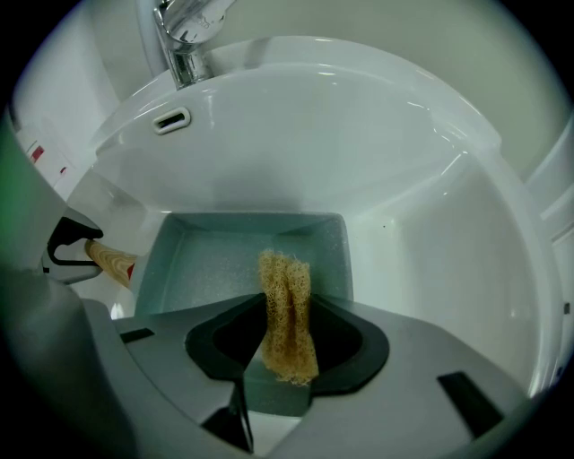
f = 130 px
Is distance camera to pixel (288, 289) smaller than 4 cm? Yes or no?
no

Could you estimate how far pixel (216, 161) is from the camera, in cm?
~11.6 cm

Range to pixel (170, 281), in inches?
~5.2 in

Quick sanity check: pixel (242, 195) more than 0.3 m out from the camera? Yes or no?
no

